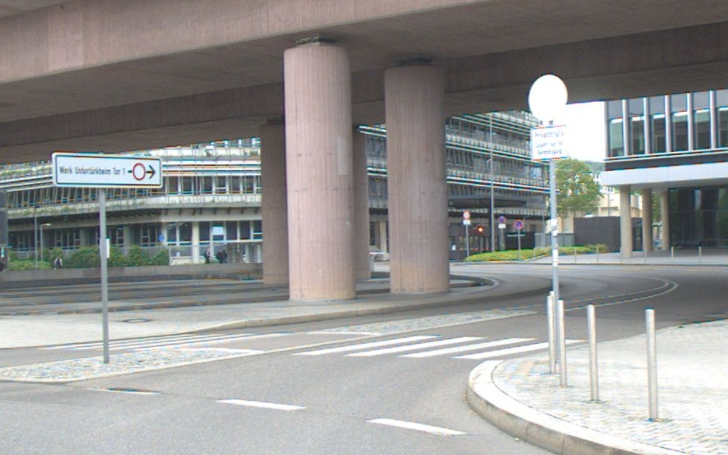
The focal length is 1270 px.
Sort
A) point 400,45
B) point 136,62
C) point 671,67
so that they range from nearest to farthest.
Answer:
point 400,45
point 136,62
point 671,67

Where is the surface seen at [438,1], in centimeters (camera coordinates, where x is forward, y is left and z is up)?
(3460, -204, 588)

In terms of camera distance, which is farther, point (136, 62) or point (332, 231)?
point (136, 62)

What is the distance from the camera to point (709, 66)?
4644 centimetres

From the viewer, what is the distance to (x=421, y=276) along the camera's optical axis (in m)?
41.5

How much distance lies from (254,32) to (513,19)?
8290 millimetres

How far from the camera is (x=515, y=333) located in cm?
2488

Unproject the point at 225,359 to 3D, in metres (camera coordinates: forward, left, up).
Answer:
(21.29, 2.31, -2.10)

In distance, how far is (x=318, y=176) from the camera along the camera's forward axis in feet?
124

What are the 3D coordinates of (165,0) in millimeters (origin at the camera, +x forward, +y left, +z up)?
(41934, 6480, 7087)

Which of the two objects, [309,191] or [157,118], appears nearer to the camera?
[309,191]

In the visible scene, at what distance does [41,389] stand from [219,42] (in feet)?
77.9

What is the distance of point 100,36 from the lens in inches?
1738

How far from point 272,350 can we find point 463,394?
7.97 m

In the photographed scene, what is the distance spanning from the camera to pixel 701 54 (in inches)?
1803

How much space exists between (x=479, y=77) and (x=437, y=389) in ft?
123

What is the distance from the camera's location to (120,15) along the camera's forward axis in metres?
43.5

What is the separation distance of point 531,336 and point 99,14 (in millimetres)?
25193

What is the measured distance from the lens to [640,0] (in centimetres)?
3343

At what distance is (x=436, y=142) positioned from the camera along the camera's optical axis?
4171cm

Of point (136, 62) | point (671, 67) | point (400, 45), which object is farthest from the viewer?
point (671, 67)

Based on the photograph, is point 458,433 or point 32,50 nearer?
point 458,433

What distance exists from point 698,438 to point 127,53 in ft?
118
